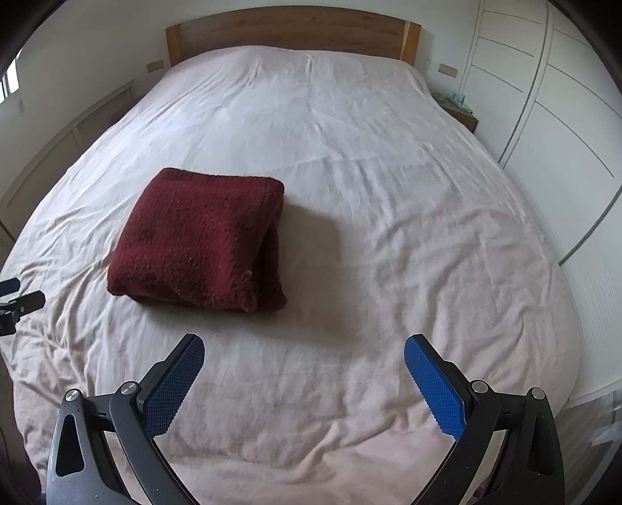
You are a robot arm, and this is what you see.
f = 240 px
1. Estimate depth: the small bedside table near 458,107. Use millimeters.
1253
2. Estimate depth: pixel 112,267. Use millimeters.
219
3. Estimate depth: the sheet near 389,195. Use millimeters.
421
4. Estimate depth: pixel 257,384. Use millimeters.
221
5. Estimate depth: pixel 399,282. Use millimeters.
325
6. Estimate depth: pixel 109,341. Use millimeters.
222
